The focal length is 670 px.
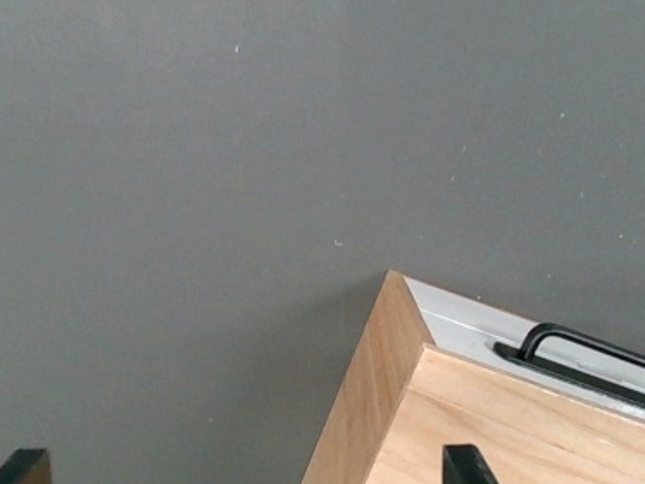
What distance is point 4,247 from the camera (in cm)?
64.4

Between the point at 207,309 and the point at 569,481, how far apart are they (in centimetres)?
35.7

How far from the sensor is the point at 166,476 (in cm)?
69.7

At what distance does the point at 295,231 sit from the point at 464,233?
0.162 meters

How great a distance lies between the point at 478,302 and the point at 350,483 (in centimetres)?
22.8

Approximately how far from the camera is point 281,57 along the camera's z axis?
24.08 inches

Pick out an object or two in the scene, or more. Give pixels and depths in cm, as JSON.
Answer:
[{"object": "box", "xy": [561, 481], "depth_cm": 46.9}]

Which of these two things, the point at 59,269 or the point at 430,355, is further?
the point at 59,269

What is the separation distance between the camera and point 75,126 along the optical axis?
62.1 cm

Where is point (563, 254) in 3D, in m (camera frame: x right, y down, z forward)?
(0.231, 0.011, 0.654)

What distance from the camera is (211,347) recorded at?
2.193ft

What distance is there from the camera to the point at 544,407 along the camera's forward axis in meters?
0.456

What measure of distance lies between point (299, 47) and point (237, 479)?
443mm

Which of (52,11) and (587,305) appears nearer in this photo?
(52,11)

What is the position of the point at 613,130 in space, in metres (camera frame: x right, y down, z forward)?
(0.269, -0.104, 0.631)

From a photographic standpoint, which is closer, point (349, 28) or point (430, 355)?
point (430, 355)

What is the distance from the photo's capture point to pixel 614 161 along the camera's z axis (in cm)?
63.7

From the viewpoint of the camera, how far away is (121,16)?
0.601 meters
